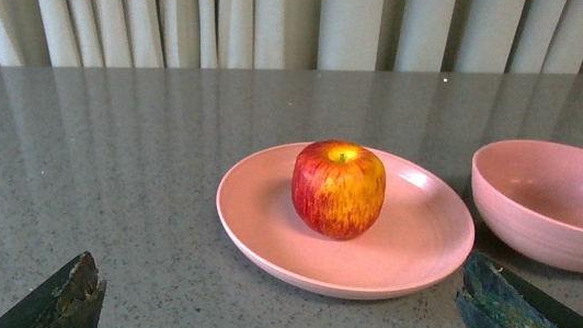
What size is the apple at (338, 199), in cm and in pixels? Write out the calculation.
Actual size ≈ 7.5 cm
Edges: (338, 140), (338, 239)
Apparent size = 239 - 140 = 99 px
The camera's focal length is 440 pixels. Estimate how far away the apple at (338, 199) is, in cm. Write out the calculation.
Depth = focal length · actual size / apparent size = 440 · 7.5 / 99 = 33.3 cm
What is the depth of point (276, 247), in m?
0.330
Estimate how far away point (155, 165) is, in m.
0.452
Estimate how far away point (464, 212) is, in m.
0.327
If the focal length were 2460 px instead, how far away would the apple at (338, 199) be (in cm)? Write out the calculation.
Depth = focal length · actual size / apparent size = 2460 · 7.5 / 99 = 186.4 cm
